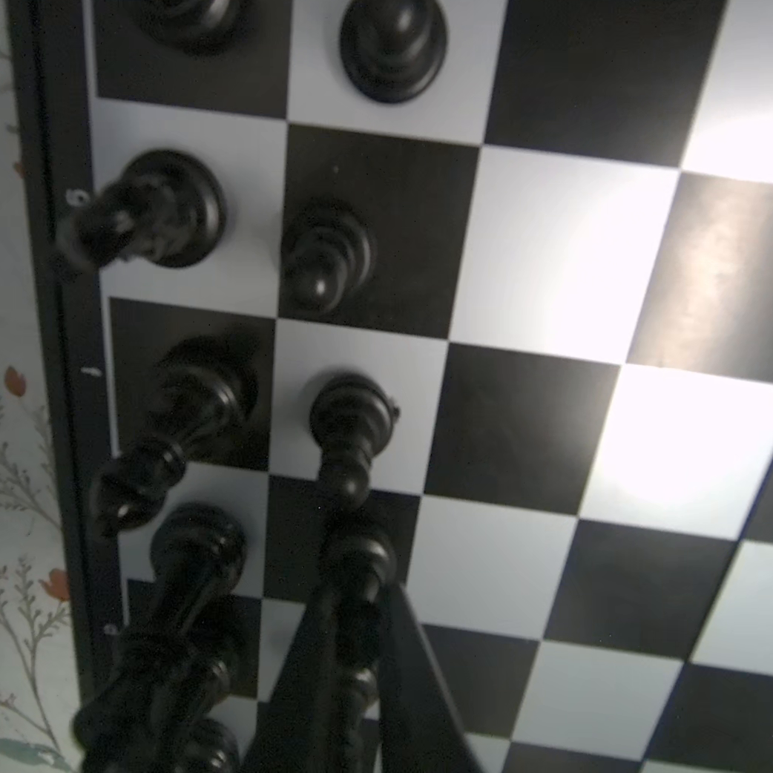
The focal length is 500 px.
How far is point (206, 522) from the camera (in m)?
0.102
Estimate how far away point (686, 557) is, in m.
0.102
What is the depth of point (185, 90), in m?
0.081
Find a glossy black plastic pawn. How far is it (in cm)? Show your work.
Position in the image: (352, 412)
Edge pixels: (309, 425), (379, 453)
Span in the image = √((379 − 309)² + (453 − 425)²) = 75 px
Actual span ≈ 1.4 cm
Distance from the camera = focal length × actual span ÷ span in the image = 500 × 1.4 ÷ 75 = 9.3 cm
